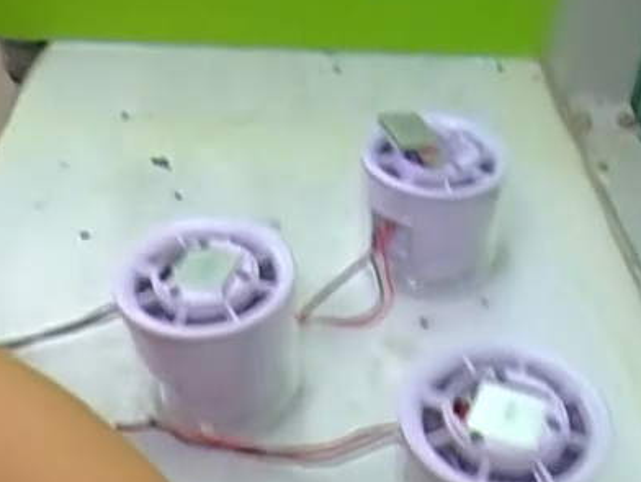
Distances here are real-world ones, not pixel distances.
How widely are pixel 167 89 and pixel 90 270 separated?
0.142 m

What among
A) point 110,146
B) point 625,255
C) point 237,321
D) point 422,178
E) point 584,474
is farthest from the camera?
point 110,146

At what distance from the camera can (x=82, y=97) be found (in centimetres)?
50.7

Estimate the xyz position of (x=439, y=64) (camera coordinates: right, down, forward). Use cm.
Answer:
(6.9, -10.2, 52.6)

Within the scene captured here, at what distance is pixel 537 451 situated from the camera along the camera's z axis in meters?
0.244

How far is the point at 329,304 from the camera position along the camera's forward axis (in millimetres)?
359

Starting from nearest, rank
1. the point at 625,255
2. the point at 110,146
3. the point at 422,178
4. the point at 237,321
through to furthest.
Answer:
1. the point at 237,321
2. the point at 422,178
3. the point at 625,255
4. the point at 110,146

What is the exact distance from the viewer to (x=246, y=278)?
295 millimetres

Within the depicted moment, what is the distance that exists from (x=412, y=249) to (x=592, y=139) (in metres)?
0.171

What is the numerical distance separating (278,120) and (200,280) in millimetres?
202

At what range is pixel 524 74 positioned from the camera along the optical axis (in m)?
0.524

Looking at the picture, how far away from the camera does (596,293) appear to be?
14.76 inches

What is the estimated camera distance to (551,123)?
0.481 m

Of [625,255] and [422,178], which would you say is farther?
[625,255]

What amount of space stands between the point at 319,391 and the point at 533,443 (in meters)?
0.108

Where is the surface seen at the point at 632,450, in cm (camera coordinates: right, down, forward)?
(10.8, 7.3, 31.7)

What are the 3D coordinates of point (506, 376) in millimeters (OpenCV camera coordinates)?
(53, 39, 262)

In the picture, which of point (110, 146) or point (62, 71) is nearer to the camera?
point (110, 146)

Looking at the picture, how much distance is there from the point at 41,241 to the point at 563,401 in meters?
0.252

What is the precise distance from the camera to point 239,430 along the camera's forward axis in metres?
0.312

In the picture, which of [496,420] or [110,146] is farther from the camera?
[110,146]

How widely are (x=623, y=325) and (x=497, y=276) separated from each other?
0.177ft

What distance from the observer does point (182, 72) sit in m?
0.512
